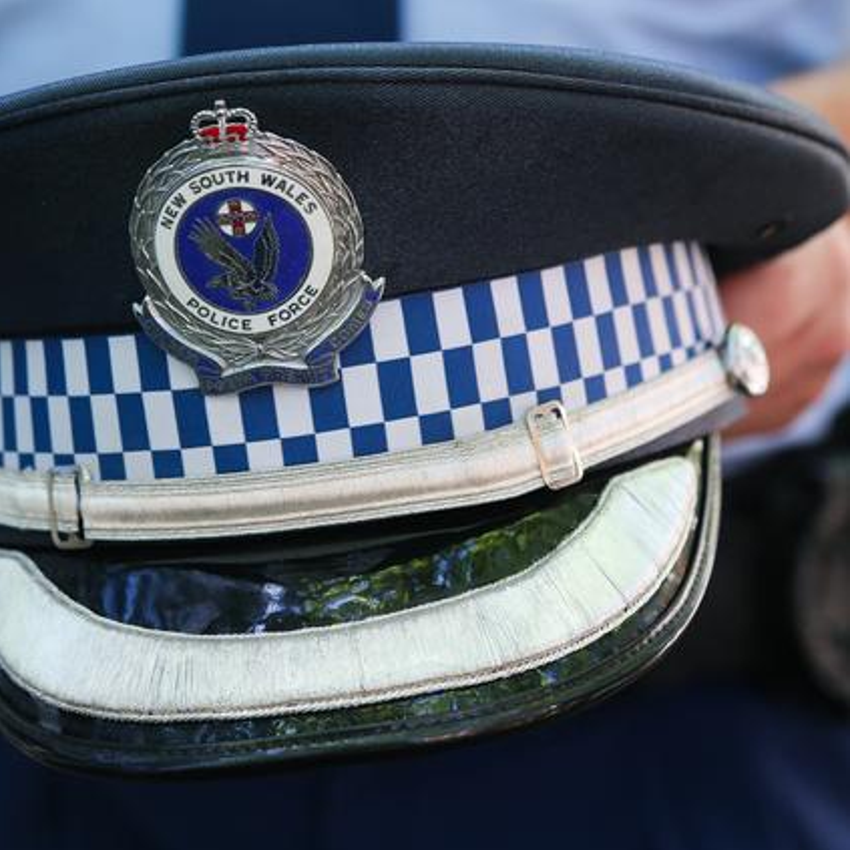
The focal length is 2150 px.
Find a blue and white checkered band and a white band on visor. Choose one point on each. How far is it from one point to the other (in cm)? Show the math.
Blue and white checkered band: at (376, 382), depth ~ 49.4 cm
White band on visor: at (346, 650), depth ~ 48.1 cm
Difference across the image ~ 6.0 cm
Depth difference = 49.4 - 48.1 = 1.3 cm
Distance = sqrt(difference across the image**2 + depth difference**2) = sqrt(6.0**2 + 1.3**2) = 6.1 cm
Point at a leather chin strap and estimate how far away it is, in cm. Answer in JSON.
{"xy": [356, 479], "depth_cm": 48.8}
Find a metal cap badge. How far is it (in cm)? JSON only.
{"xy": [250, 256], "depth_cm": 47.8}
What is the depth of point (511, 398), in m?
0.50
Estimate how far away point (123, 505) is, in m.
0.50
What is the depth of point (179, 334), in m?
0.49
